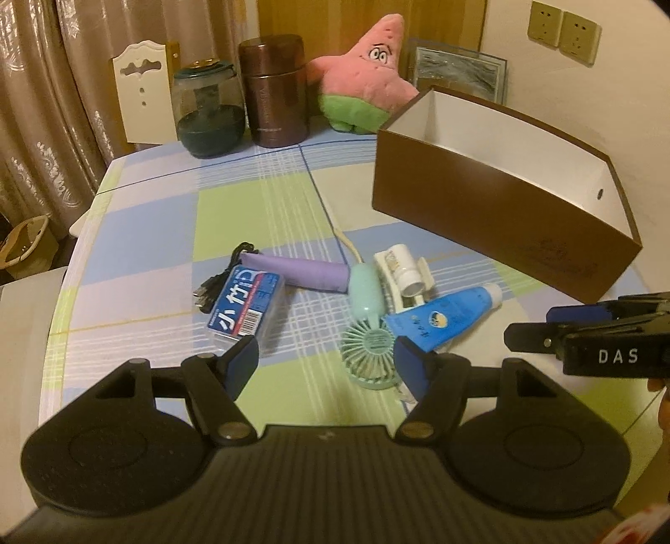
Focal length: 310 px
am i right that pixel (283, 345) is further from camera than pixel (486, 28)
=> no
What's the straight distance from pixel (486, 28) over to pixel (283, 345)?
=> about 773mm
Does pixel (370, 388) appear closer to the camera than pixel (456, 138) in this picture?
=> yes
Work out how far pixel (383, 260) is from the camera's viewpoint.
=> about 319mm
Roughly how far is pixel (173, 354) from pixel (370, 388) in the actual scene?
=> about 192mm
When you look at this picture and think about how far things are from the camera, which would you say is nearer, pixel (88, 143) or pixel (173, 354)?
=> pixel (173, 354)
